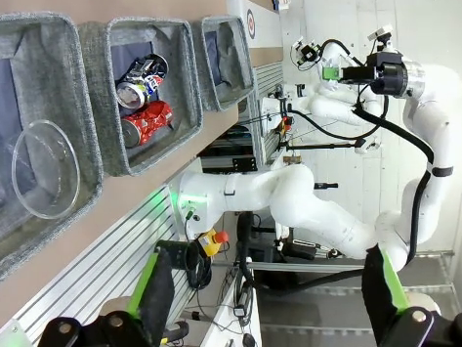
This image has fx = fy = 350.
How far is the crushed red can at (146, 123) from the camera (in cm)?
57.5
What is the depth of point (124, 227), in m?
0.804
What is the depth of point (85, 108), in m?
0.370
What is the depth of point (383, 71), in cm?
67.0
